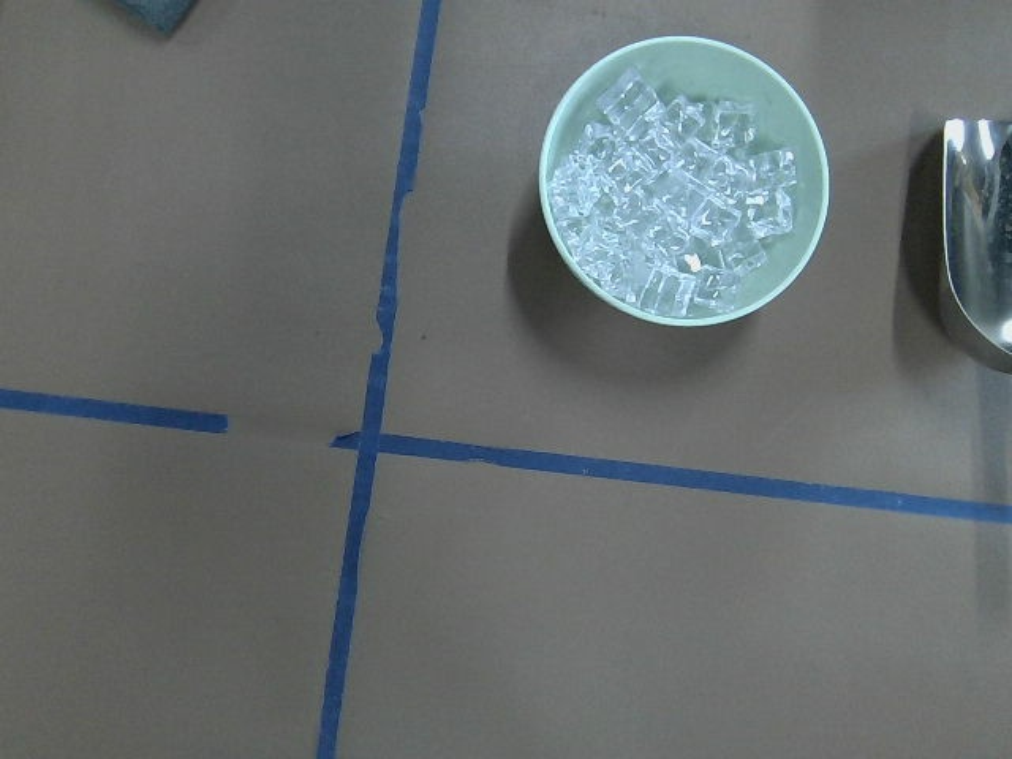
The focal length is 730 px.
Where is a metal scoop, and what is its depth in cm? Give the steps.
Pixel: (981, 237)
Endpoints: (974, 120), (974, 358)
Span in the image = 358 − 120 = 238 px
Physical span ≈ 13.0 cm
Depth = focal length × physical span / span in the image = 730 × 13.0 / 238 = 39.9 cm
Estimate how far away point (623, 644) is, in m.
0.377
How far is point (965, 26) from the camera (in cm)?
41.0
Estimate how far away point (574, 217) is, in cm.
35.0
